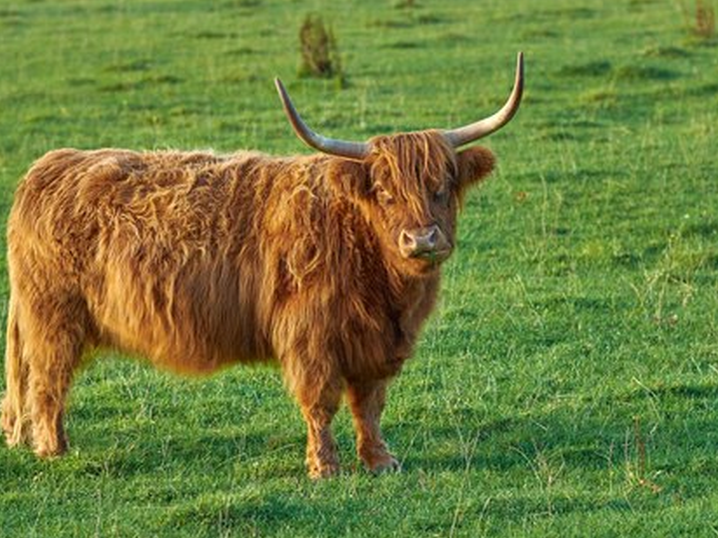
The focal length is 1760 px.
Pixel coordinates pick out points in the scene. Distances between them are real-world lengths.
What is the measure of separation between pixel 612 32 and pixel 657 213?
386 inches

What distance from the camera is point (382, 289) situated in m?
6.93

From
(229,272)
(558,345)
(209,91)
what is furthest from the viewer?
(209,91)

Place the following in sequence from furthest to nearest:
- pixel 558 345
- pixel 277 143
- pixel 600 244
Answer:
pixel 277 143 > pixel 600 244 > pixel 558 345

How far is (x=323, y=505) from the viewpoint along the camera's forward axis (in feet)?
20.6

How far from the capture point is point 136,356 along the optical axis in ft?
24.4

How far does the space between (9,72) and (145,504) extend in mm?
13619

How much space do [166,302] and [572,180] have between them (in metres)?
6.08

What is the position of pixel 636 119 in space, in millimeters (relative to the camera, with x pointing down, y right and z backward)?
(-1295, 2402, -15231)

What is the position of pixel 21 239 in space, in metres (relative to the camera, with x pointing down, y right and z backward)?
(-0.13, -1.44, -7.53)

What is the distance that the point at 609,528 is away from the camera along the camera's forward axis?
5941 millimetres

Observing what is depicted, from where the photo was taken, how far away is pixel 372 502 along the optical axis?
634cm

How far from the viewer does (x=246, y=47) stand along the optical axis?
66.8 ft

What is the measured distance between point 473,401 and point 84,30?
16.0 m

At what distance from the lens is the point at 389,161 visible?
6.82 m

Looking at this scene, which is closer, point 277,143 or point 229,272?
point 229,272

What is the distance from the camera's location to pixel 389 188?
6793mm

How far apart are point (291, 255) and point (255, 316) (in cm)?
32

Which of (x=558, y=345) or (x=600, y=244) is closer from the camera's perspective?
(x=558, y=345)

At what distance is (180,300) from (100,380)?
1.58m

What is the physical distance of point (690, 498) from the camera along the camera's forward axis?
633cm

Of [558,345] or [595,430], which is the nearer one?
[595,430]

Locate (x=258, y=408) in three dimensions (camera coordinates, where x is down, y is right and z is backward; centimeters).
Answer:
(62, -45, -791)
